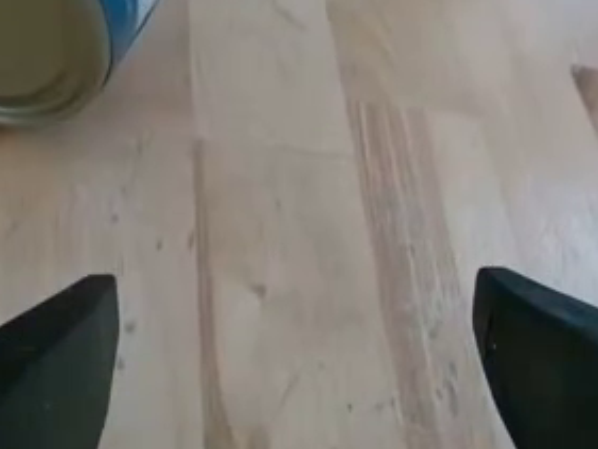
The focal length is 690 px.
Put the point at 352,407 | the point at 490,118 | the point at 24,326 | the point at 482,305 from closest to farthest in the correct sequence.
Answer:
the point at 24,326 → the point at 482,305 → the point at 352,407 → the point at 490,118

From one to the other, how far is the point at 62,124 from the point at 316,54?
83 mm

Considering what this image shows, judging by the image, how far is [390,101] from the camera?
213mm

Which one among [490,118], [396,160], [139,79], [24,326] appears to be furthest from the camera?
[490,118]

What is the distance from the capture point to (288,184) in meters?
0.183

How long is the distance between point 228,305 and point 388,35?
115 millimetres

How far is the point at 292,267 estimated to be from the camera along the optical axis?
0.564 ft

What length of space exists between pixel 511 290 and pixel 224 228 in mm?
86

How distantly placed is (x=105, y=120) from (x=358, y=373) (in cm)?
8.8

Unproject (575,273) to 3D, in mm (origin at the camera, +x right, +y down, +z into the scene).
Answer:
(78, 13, 206)

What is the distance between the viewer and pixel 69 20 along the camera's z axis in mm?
118

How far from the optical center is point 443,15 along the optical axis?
0.243 meters

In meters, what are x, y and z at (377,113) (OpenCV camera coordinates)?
(0.023, -0.033, 0.208)

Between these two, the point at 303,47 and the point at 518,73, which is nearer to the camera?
the point at 303,47

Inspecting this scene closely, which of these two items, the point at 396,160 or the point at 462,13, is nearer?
the point at 396,160

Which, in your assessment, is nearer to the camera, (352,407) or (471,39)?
(352,407)

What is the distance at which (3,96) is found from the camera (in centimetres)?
14.6

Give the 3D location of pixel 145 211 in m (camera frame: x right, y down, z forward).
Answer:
(-0.037, -0.003, 0.163)

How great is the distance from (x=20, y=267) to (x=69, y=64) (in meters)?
0.046

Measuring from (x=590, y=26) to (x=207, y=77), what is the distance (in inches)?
6.52

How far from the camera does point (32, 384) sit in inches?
2.84

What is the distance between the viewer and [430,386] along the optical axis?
0.560 feet

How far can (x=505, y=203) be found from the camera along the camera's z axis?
0.686ft
